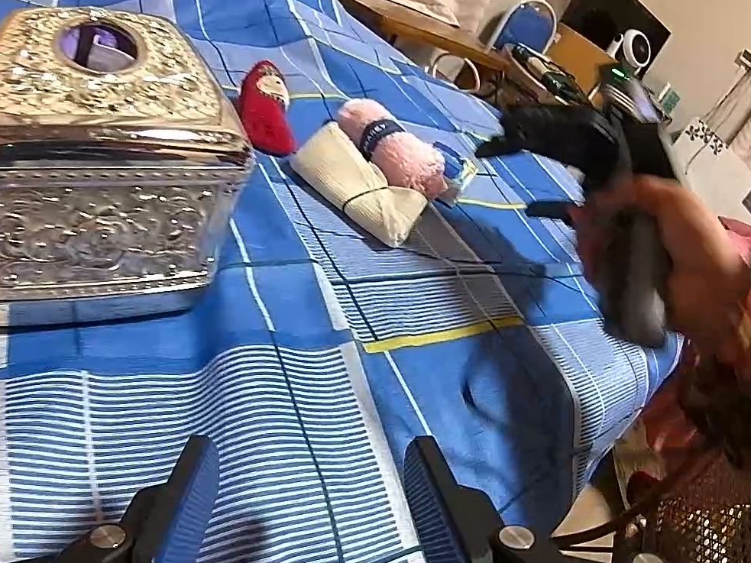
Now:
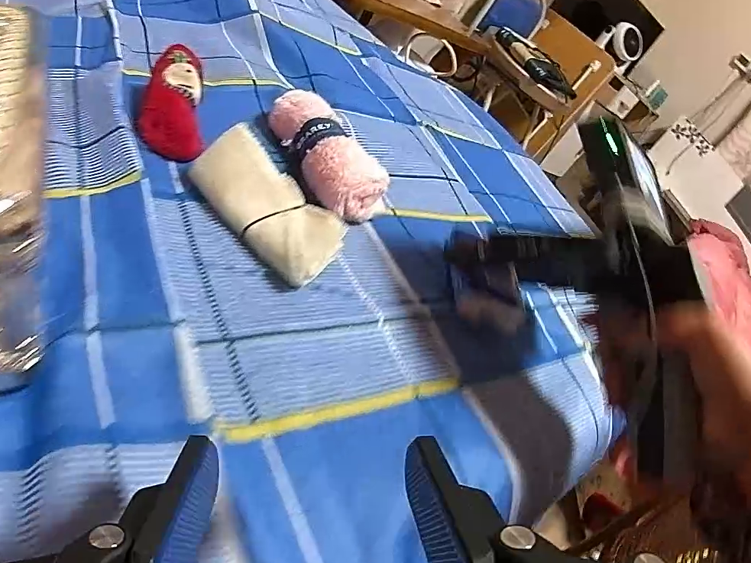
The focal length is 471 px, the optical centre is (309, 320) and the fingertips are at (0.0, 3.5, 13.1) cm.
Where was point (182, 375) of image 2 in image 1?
[326, 297]
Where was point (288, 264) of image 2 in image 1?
[384, 229]
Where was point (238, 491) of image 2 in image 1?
[374, 390]
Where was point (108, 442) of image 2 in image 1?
[272, 345]
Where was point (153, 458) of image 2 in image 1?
[309, 359]
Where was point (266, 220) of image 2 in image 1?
[362, 197]
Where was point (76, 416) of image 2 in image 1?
[246, 323]
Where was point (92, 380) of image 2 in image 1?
[255, 298]
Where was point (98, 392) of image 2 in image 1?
[261, 307]
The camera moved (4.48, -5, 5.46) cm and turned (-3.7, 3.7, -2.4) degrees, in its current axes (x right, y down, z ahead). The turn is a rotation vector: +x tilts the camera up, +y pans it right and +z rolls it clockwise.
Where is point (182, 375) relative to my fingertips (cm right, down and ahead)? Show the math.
In image 1: (326, 297)
Lens distortion: small
With the camera's turn undone = (326, 297) rotated by (3.7, -3.7, 2.4) degrees = (297, 266)
Parallax in x = 297 − 182 = 115 px
Pixels from centre = 297 − 309 = -12 px
Depth = (focal length × move right − pixels from centre × move ahead) / parallax = (471 × 4.48 − (-12) × 5.46) / 115 = (2110.08 − (-65.52)) / 115 = 2175.6 / 115 = 18.9 cm
Right of the camera ≈ -5.3 cm
Down from the camera ≈ 2.3 cm
From the fingertips = (right, down, depth) − fingertips = (-5.3, 2.3, 18.9) − (0.0, 3.5, 13.1) = (-5.3, -1.2, 5.8) cm
Would closing now pinch that exact spot? no
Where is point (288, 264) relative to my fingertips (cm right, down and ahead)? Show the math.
In image 1: (384, 229)
Lens distortion: small
With the camera's turn undone = (384, 229) rotated by (3.7, -3.7, 2.4) degrees = (358, 201)
Parallax in x = 358 − 288 = 70 px
Pixels from centre = 358 − 309 = 49 px
Depth = (focal length × move right − pixels from centre × move ahead) / parallax = (471 × 4.48 − 49 × 5.46) / 70 = (2110.08 − 267.54) / 70 = 1842.54 / 70 = 26.3 cm
Right of the camera = (x − centre x) × depth / focal length = (288 − 309) × 26.3 / 471 = -1.2 cm
Down from the camera = (y − centre y) × depth / focal length = (264 − 320) × 26.3 / 471 = -3.1 cm
From the fingertips = (right, down, depth) − fingertips = (-1.2, -3.1, 26.3) − (0.0, 3.5, 13.1) = (-1.2, -6.6, 13.2) cm
Would closing now pinch that exact spot? no
